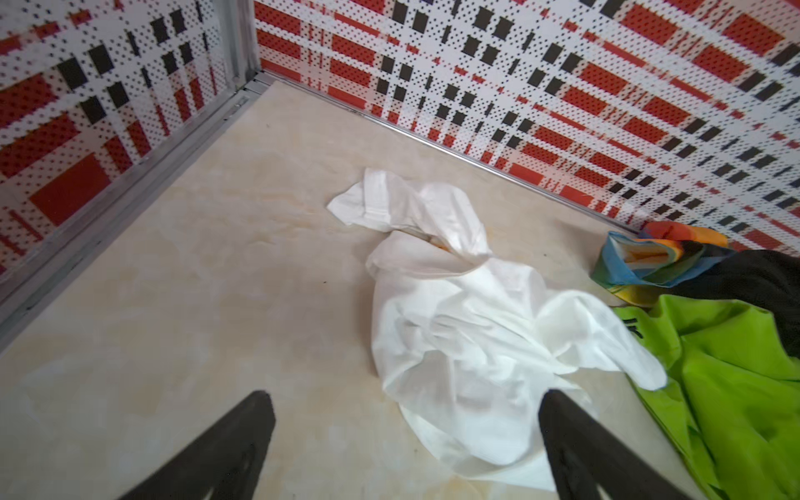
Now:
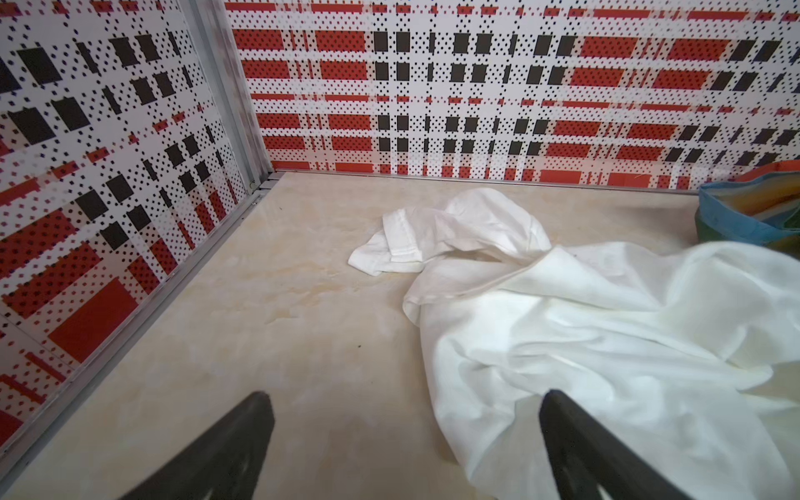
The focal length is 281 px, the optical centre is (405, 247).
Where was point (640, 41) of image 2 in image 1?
[629, 85]
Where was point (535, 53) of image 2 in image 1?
[544, 58]
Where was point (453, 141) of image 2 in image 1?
[447, 109]
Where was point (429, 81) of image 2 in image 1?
[442, 43]
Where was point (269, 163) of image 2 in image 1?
[258, 60]
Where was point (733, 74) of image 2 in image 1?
[681, 142]
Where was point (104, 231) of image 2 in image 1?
[83, 104]
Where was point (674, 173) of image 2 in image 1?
[610, 202]
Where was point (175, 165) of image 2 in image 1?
[159, 42]
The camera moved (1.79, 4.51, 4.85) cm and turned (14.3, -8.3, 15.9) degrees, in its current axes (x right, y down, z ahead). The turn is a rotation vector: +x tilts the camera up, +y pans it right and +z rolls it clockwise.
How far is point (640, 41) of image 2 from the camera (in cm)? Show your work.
Same point in image 1: (629, 85)
Lens distortion: small, but non-square pixels can throw off triangulation
Depth ~ 36.9 cm
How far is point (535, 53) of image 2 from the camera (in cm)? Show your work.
Same point in image 1: (544, 58)
Lens distortion: small, but non-square pixels can throw off triangulation
Depth ~ 38.7 cm
